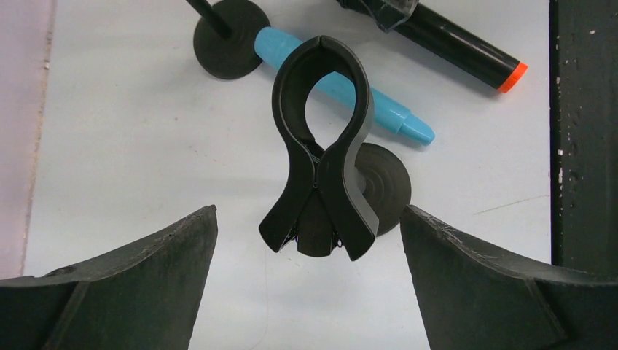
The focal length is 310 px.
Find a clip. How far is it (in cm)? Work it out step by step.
Location: (348, 180)
Edge pixels: (330, 253), (351, 51)
Apparent span = √((351 − 330)² + (253 − 51)²) = 203 px
Physical span ≈ 8.8 cm
Distance from the camera = focal length × physical span / apparent span = 310 × 8.8 / 203 = 13.4 cm
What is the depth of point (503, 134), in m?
0.34
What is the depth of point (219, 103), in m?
0.42
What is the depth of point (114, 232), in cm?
44.4
